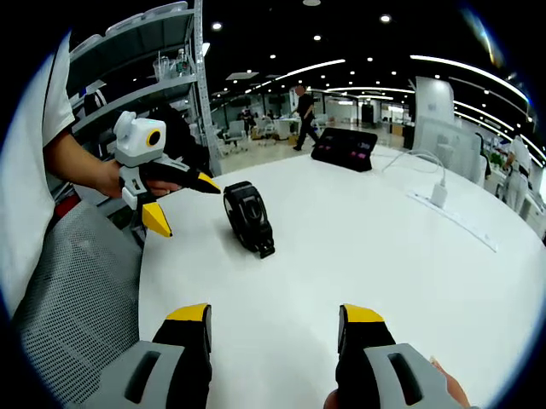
Give me the depth of the point at 287,94. I need it in mm.
Answer: 5021 mm
What's the camera depth reading for the point at 398,204 (mm)?
Answer: 337 mm
How far does the camera sit from the point at 356,295 (mm)?
Answer: 179 mm
At what distance from the camera does the point at 283,319 appear (mm)?
Answer: 167 mm
